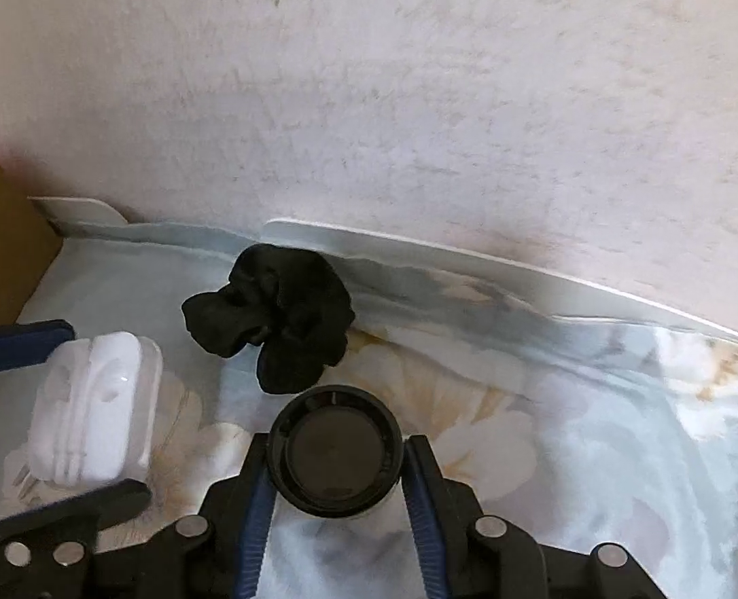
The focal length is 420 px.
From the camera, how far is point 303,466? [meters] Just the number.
0.101
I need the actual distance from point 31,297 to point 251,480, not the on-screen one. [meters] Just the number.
0.297
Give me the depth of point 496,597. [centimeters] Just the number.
5.2
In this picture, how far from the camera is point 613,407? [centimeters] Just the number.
16.3
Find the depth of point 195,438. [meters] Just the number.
0.175
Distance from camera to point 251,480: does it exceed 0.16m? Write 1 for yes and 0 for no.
0
